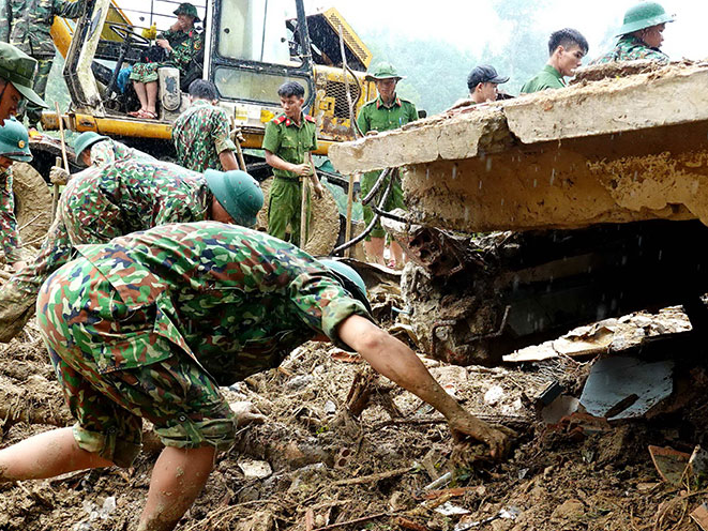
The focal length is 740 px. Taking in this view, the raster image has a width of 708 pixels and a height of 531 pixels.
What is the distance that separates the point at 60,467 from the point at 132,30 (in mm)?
7150

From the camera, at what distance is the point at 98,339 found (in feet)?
7.91

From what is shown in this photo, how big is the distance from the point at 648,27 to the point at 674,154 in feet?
8.64

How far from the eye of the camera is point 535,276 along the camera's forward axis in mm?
3292

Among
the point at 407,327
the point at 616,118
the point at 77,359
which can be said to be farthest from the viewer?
the point at 407,327

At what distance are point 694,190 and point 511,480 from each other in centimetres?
121

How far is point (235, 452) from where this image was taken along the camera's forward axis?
136 inches

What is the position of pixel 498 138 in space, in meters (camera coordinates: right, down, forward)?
(0.46, -0.40, 2.36)

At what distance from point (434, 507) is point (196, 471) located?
852mm

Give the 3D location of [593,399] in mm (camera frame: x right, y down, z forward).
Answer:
(1077, 604, 3380)

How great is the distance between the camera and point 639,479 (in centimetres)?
256

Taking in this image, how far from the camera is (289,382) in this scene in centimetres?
460

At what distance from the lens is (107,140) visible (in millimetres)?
5320

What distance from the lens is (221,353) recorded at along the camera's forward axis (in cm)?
280

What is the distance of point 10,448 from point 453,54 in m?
42.0

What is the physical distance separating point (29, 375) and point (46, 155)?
4.96 m

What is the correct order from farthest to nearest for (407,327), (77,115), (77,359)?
(77,115), (407,327), (77,359)

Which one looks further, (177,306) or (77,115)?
(77,115)

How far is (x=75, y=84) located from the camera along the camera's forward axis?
311 inches

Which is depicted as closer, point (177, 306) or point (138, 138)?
point (177, 306)

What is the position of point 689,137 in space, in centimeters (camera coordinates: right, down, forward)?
(94, -36, 210)

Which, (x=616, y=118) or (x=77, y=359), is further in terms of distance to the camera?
(x=77, y=359)

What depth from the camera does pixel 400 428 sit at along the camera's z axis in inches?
139
